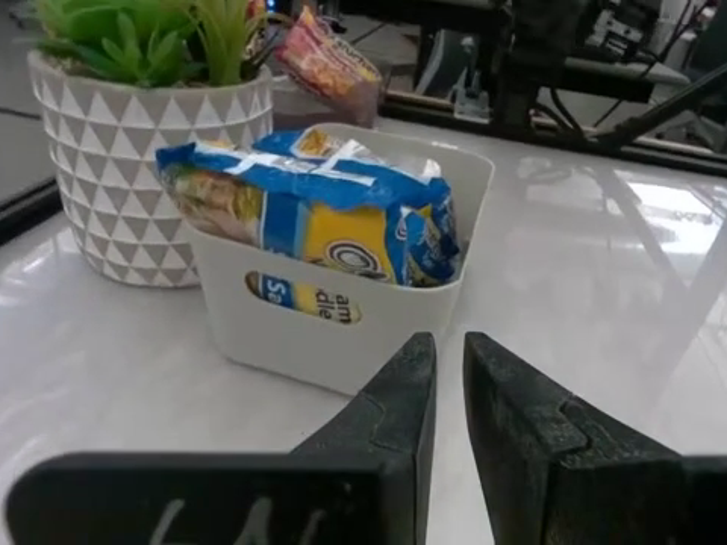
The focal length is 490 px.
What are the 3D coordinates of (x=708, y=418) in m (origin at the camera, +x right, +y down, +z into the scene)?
(0.202, 0.086, 0.267)

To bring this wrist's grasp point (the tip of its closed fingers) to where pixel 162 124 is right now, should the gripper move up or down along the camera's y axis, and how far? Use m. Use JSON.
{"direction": "up", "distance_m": 0.097}

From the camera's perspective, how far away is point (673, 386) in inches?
11.33

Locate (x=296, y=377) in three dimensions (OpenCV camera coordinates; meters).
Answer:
(-0.036, 0.057, 0.270)

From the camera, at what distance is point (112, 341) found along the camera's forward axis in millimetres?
287

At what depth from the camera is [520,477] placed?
69 millimetres

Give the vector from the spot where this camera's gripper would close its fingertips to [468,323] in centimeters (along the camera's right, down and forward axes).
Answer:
(5.2, 1.4, 21.9)

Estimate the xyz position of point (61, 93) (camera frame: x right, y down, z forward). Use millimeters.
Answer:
(-154, -92, 264)

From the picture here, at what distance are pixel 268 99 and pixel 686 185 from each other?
21.89 inches

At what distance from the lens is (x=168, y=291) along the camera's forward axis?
32.9 cm

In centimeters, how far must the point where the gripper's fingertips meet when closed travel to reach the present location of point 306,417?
16.1

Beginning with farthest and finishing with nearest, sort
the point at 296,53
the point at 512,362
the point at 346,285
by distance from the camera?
1. the point at 296,53
2. the point at 346,285
3. the point at 512,362

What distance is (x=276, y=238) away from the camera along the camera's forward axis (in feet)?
0.687

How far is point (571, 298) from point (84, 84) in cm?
33.5

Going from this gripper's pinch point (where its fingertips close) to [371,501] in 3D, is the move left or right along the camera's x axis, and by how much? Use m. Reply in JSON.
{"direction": "left", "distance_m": 0.019}

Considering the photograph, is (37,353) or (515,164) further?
(515,164)

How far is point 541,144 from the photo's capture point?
26.56 inches

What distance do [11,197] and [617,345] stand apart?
445 mm

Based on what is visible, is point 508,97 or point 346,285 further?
point 508,97

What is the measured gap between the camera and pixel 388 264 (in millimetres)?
203

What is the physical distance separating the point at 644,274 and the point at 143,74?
0.394m

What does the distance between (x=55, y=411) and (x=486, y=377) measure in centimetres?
23.7

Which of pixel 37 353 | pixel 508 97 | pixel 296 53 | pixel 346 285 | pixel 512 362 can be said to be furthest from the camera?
pixel 508 97

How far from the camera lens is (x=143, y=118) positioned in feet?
0.863

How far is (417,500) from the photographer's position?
6.3 cm

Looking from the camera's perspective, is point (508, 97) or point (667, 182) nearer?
point (667, 182)

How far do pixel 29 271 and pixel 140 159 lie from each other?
0.423 feet
